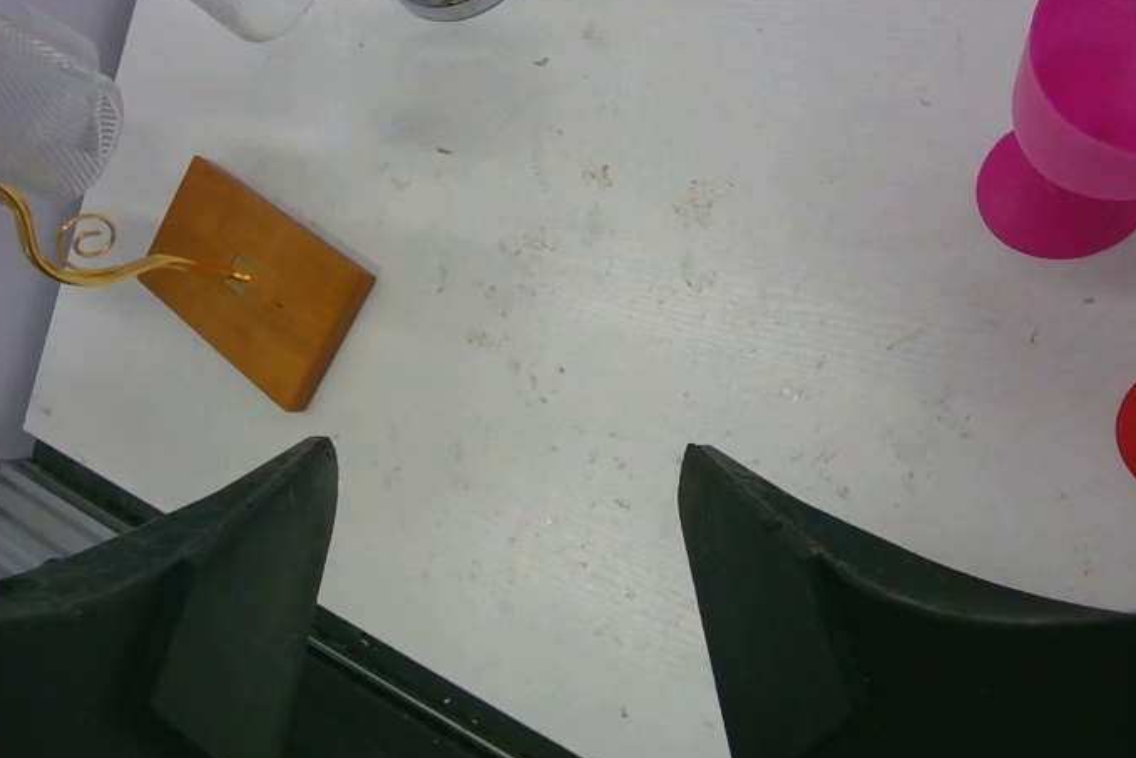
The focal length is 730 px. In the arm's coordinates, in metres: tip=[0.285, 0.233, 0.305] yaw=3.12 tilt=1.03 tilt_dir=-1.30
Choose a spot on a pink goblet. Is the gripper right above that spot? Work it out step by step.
Pink goblet: pixel (1118, 138)
Where the gripper would land: (741, 437)
Offset right in the image ≈ 0.141 m
Offset up in the image ≈ 0.094 m
Image right, in the arm's axes = (cos(yaw), sin(yaw)) = (cos(3.12), sin(3.12)) = (-1.000, 0.022)
Image up, in the arm's axes = (-sin(yaw), cos(yaw)) = (-0.022, -1.000)
Move = offset right * image right + offset up * image up = 0.141 * (-1.000, 0.022) + 0.094 * (-0.022, -1.000) = (-0.143, -0.091) m
Goal = tip + move = (0.285, 0.233) + (-0.143, -0.091) = (0.142, 0.142) m
Distance to move = sqrt((-0.143)^2 + (-0.091)^2) = 0.169 m
Lined up (within 0.02 m)? 0.169 >= 0.02, so no
